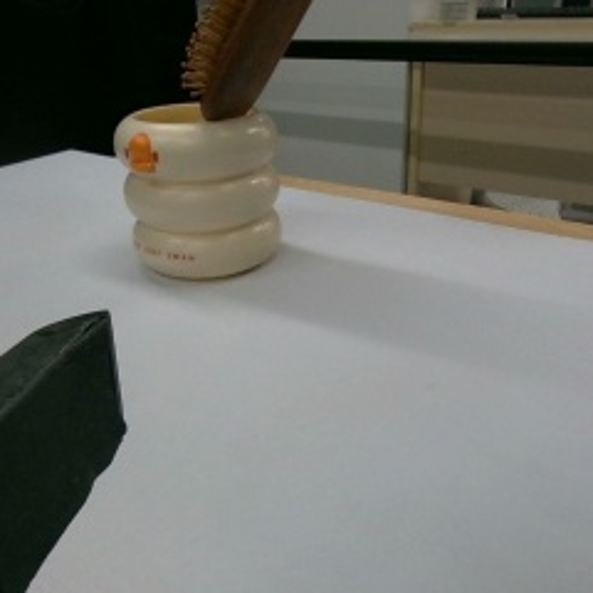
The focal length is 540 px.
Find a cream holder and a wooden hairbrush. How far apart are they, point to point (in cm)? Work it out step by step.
Cream holder: pixel (203, 179), depth ≈ 32.1 cm
Wooden hairbrush: pixel (245, 28), depth ≈ 27.8 cm
Gap in the image plane ≈ 7.6 cm
Depth gap = 32.1 − 27.8 = 4.3 cm
Straight-line distance = √(gap in the image plane² + depth gap²) = √(7.6² + 4.3²) = 8.7 cm
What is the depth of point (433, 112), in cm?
145.1
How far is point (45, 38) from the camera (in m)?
1.397
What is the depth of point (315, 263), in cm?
38.0
